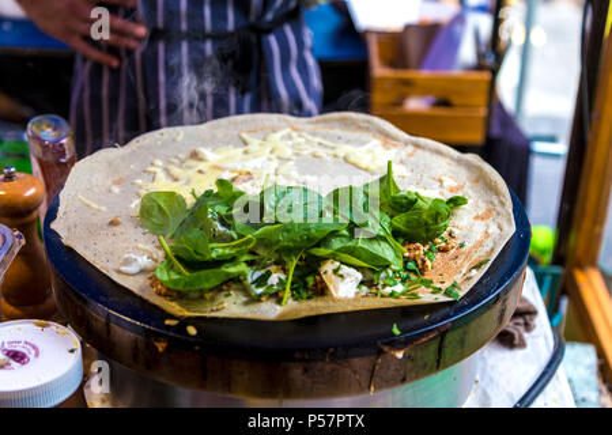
The maximum extent of the crepe on griddle at column 174, row 150 is roughly 425mm.
The spinach leaf at column 199, row 275 has a depth from the camera of 738mm.
The condiment jar at column 51, row 152 has a width of 43mm.
